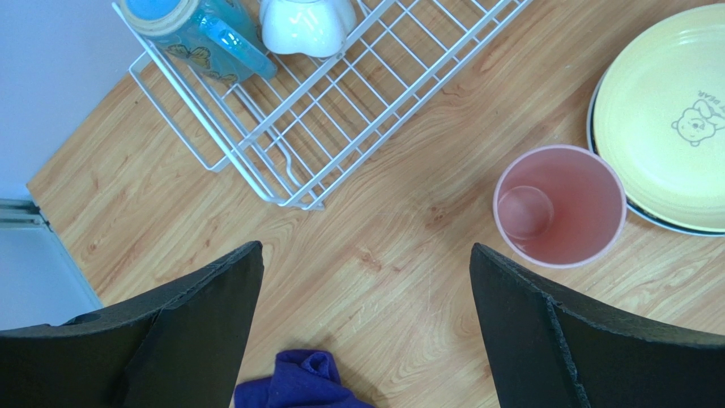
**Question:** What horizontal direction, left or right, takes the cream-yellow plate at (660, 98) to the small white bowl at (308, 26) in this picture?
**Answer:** Left

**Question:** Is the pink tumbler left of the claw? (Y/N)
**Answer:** N

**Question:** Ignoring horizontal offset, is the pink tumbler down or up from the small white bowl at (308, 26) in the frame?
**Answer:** Down

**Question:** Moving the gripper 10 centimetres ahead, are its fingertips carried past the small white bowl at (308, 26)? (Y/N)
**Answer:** N

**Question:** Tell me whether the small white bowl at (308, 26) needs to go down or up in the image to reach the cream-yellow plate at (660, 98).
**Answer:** Down

